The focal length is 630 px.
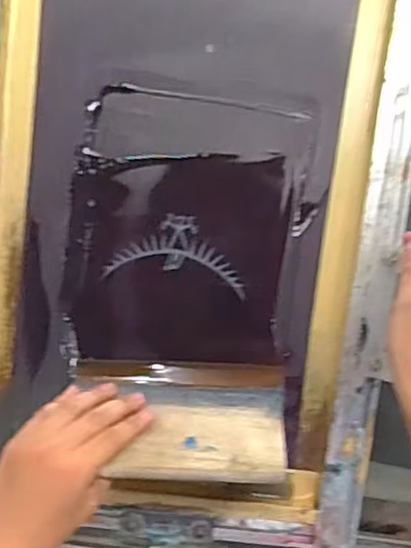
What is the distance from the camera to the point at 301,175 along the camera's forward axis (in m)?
0.59

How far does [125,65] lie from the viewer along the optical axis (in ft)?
1.95

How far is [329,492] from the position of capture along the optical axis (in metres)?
0.56

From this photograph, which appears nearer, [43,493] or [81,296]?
[43,493]

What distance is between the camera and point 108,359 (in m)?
0.59

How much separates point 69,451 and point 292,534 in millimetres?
233

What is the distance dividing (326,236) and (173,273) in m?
0.14

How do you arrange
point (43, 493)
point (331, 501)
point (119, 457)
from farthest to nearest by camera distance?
point (331, 501) → point (119, 457) → point (43, 493)

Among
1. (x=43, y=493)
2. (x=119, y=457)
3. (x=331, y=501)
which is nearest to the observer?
(x=43, y=493)

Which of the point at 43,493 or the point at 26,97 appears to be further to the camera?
the point at 26,97

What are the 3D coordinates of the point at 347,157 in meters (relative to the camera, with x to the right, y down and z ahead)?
(0.127, -0.099, 0.583)

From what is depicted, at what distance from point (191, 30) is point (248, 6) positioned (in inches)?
2.07

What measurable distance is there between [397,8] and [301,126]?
120 mm

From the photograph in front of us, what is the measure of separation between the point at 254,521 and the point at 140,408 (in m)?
0.16

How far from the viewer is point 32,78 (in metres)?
0.59

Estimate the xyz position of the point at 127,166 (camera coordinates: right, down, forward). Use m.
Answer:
(-0.067, -0.089, 0.596)

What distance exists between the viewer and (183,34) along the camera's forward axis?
596 millimetres

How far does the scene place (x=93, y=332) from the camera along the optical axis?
594 mm

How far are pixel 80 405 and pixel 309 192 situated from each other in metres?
0.28

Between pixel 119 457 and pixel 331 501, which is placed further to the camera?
pixel 331 501

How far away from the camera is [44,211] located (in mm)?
592

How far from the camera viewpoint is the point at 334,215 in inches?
23.07

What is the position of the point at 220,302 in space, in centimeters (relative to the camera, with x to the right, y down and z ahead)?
(1.5, 3.0, 59.4)
